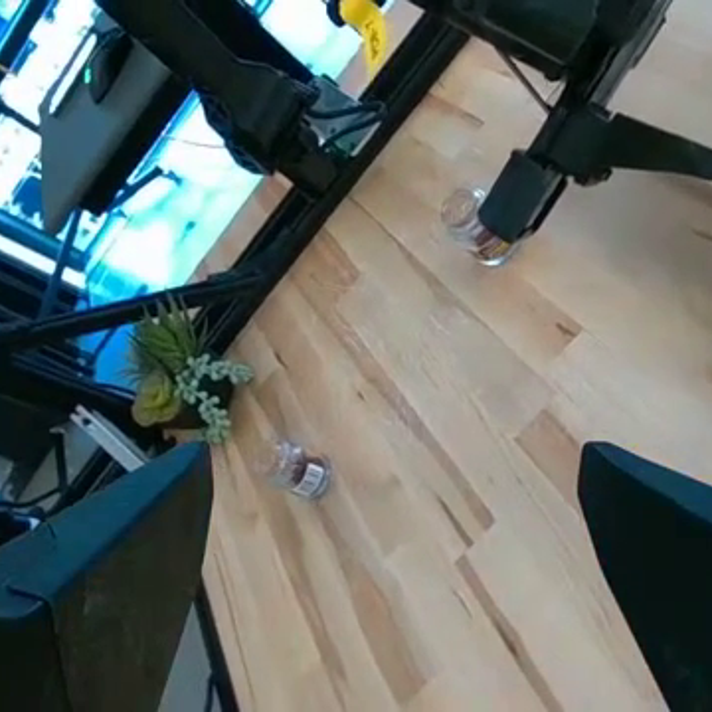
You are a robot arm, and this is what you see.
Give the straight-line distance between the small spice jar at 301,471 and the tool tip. approximately 43.4 centimeters
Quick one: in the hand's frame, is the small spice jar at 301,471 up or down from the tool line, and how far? down by 22.0 centimeters
